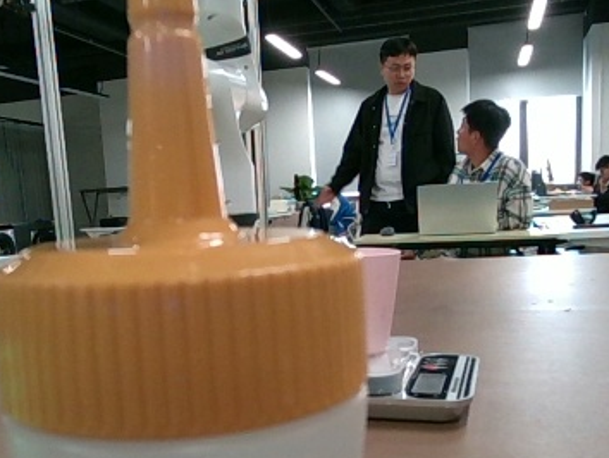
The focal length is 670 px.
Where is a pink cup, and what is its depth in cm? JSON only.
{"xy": [379, 264], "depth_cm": 52.1}
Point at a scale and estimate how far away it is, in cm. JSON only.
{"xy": [413, 384], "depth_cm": 51.5}
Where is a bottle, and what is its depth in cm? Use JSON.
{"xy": [181, 367], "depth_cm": 7.9}
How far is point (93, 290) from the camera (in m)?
0.079
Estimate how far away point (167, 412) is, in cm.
8.0
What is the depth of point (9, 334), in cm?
8.6
